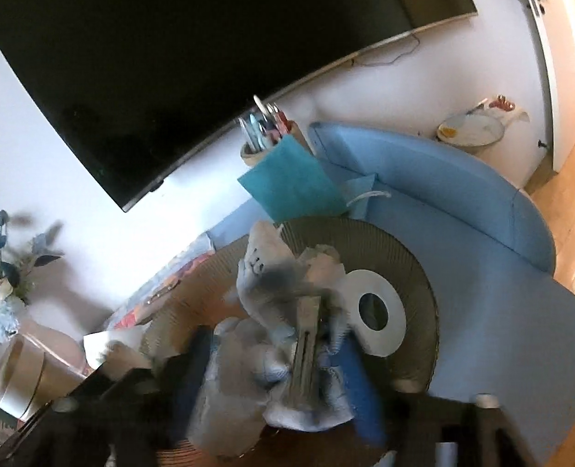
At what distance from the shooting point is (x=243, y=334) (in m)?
0.241

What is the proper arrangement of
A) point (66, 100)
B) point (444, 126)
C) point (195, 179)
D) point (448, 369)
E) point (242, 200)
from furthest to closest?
point (444, 126), point (242, 200), point (195, 179), point (66, 100), point (448, 369)

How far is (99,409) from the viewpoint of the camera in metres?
0.056

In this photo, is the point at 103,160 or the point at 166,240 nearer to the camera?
the point at 103,160

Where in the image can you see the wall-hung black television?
[195, 33]

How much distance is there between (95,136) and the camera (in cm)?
32.0

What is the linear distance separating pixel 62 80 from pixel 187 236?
0.381m

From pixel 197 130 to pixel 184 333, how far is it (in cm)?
27.9

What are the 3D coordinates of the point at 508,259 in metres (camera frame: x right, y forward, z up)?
(0.225, 0.224, -0.020)

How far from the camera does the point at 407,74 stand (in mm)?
595

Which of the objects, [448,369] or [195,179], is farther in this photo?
[195,179]

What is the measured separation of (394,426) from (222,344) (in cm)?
19.9

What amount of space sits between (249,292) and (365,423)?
0.588ft

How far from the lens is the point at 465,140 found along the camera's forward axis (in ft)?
2.093

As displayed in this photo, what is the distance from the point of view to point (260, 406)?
7.27 inches

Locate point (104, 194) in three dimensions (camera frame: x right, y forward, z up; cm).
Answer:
(-33.2, 43.9, 7.9)

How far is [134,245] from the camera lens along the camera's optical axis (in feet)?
1.651

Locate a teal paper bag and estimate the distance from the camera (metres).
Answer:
(292,190), 0.375 metres

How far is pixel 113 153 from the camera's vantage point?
34.1cm
